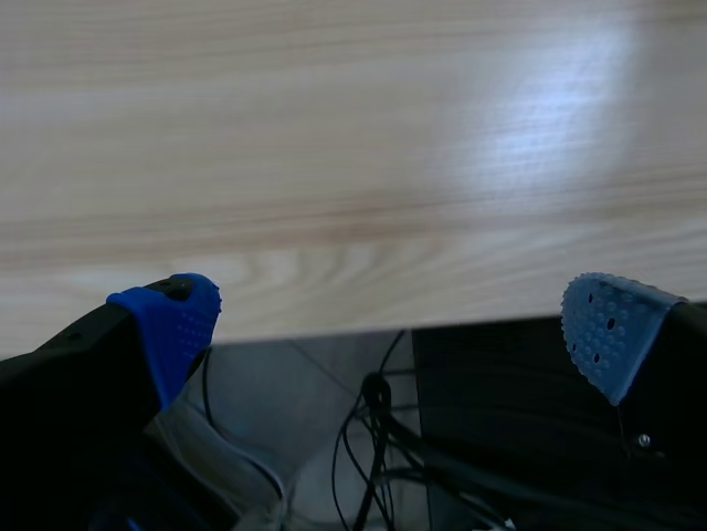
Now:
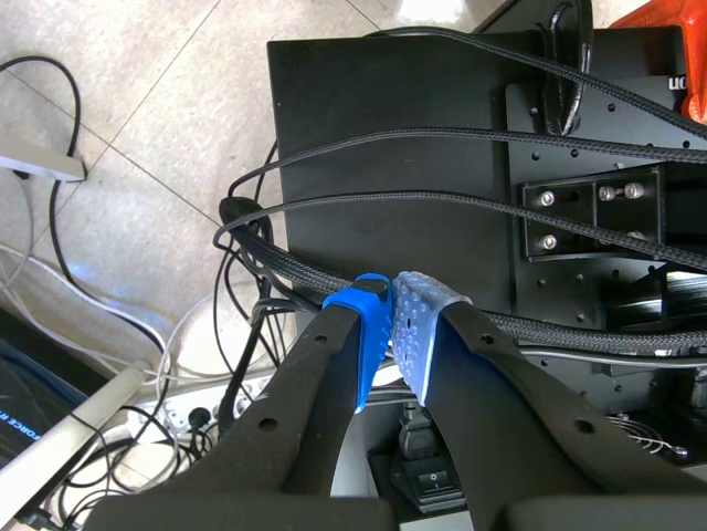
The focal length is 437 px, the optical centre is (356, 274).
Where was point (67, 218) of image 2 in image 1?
[216, 370]
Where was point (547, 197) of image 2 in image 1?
hidden
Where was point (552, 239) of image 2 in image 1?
[645, 435]
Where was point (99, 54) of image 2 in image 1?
hidden
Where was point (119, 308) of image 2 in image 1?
[247, 451]
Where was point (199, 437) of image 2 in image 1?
out of view
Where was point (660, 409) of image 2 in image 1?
out of view
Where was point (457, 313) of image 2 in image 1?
on the gripper
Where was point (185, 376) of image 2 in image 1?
[296, 522]
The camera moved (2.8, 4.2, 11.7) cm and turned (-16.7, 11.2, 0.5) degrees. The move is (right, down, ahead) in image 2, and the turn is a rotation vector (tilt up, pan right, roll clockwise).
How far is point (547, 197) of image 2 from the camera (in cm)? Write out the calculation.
In image 1: hidden, so can't triangulate
Depth ≈ 30.0 cm
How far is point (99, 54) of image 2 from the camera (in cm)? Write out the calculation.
In image 1: hidden, so can't triangulate
Depth ≈ 71.1 cm
